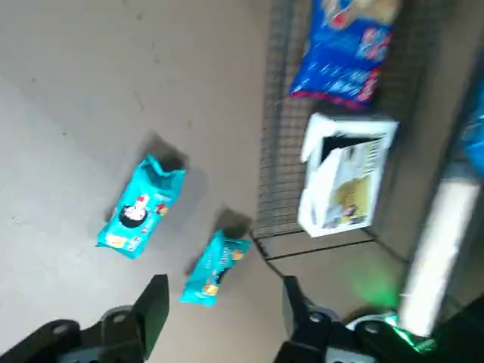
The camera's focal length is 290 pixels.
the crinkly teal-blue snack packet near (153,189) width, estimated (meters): 0.05
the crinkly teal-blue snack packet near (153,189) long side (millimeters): 110
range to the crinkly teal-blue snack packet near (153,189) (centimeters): 32
